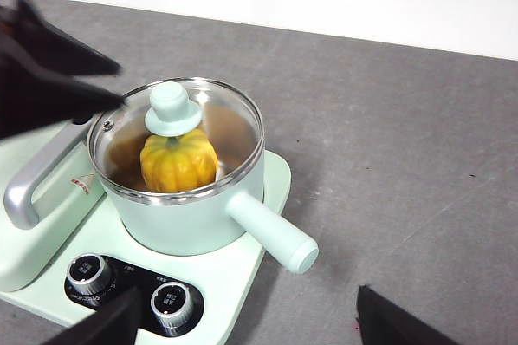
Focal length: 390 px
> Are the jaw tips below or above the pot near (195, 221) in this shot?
below
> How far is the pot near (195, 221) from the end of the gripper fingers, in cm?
21.5 centimeters
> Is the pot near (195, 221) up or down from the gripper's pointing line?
down
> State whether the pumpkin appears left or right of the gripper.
left
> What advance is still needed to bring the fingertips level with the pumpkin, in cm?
26.9 centimeters
